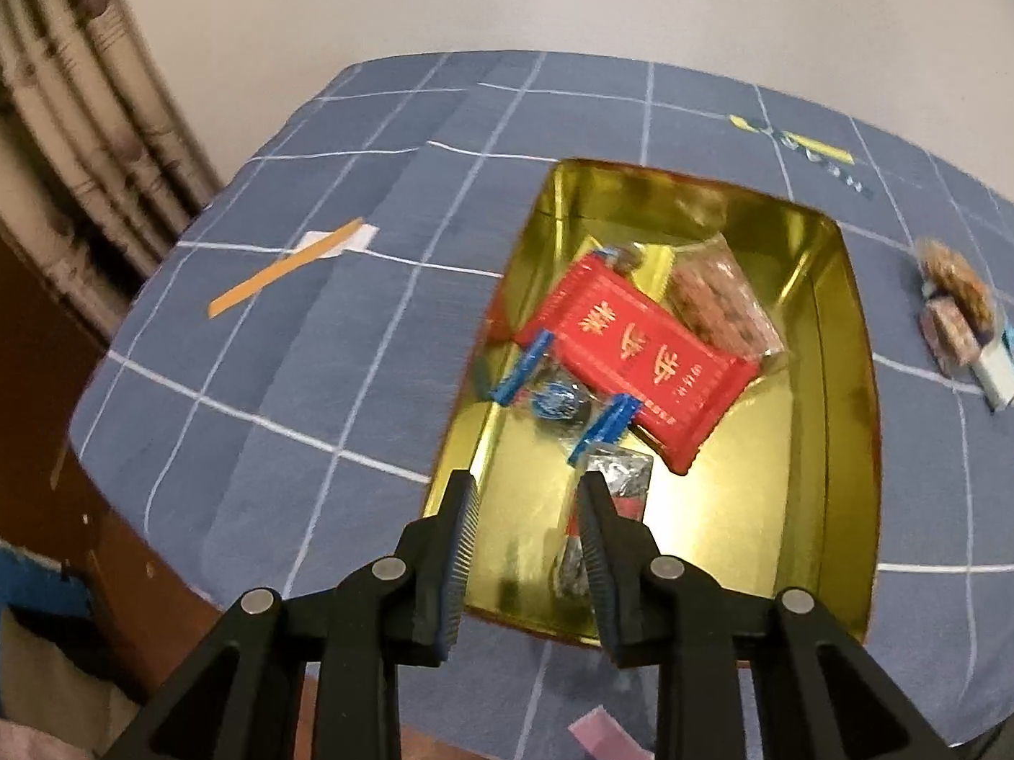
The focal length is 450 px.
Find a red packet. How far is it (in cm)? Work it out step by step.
Pixel: (618, 341)
Edges: (547, 297), (718, 420)
Apparent size = sqrt((718 - 547)**2 + (420 - 297)**2) = 211 px
Physical size ~ 10.3 cm
Distance from the camera = focal length * physical size / apparent size = 450 * 10.3 / 211 = 22.0 cm
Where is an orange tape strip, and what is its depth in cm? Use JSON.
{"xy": [282, 266], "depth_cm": 28.1}
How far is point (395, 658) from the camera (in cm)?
6.4
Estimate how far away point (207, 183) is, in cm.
72.8
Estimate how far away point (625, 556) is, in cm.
8.1
